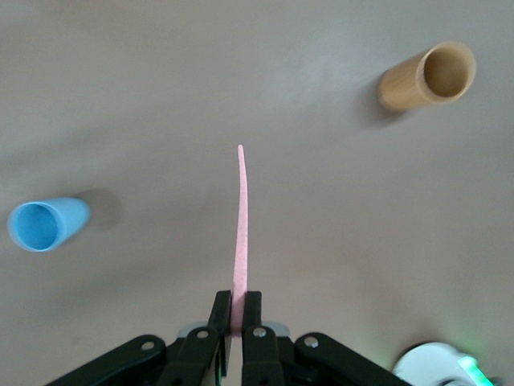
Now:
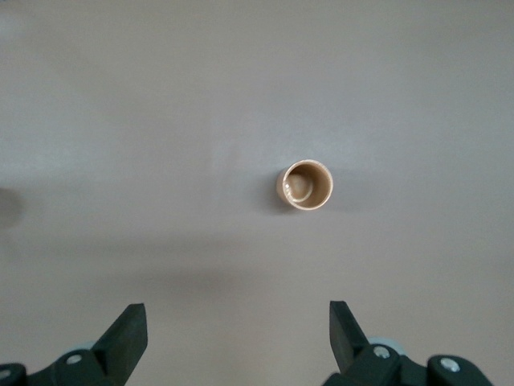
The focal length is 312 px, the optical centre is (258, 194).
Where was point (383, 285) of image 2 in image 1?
out of view
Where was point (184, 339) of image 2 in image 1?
[325, 277]
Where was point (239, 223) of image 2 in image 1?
[351, 145]
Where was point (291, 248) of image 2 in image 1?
[410, 155]
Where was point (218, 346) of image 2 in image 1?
[359, 273]
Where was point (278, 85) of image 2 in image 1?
out of view
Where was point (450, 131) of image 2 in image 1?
out of view
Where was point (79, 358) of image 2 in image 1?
on the gripper
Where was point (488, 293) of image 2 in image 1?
out of view
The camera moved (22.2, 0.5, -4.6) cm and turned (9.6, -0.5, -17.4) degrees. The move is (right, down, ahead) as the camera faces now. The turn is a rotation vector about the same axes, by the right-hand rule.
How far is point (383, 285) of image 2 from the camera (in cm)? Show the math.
Same point in image 1: out of view, so can't triangulate
Depth: about 63.4 cm
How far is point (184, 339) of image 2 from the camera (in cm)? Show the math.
Same point in image 1: (325, 277)
Lens distortion: small
With the camera's turn undone = (325, 277) rotated by (-9.6, 0.5, 17.4) degrees = (294, 354)
Disparity in x = 294 - 184 = 110 px
Pixels from centre = 294 - 258 = 36 px
Depth = (focal length * move right - pixels from centre * move ahead) / disparity = (312 * 22.2 - 36 * (-4.6)) / 110 = (6926.4 - (-165.6)) / 110 = 7092 / 110 = 64.5 cm
